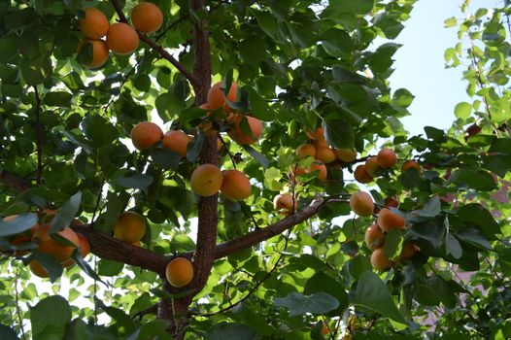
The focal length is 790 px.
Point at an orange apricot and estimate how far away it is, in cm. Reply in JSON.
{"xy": [241, 132], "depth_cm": 108.6}
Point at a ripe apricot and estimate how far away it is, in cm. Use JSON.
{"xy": [57, 246], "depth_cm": 89.1}
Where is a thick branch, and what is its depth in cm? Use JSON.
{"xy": [267, 231], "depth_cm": 125.8}
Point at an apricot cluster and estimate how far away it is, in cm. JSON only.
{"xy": [221, 183], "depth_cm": 114.4}
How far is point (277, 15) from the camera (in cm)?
113.3
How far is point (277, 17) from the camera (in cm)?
114.2
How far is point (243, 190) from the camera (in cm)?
116.1
